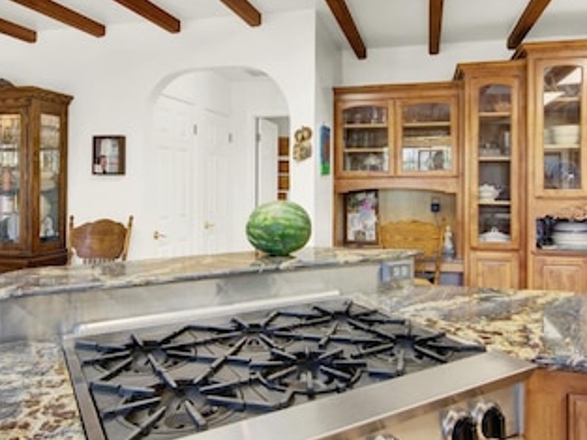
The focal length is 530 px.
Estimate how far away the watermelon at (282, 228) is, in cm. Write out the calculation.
Endpoints: (245, 228), (312, 228)
True size ~ 24.3 cm
Size in the image = 312 - 245 = 67 px
Depth = focal length * true size / size in the image = 530 * 24.3 / 67 = 192.2 cm
